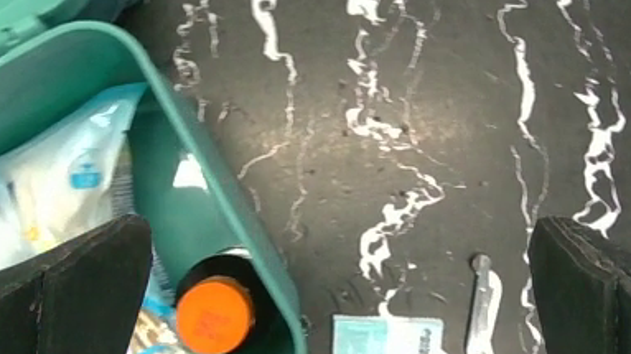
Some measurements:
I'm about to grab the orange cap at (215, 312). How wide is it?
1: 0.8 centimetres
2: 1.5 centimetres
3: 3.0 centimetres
3

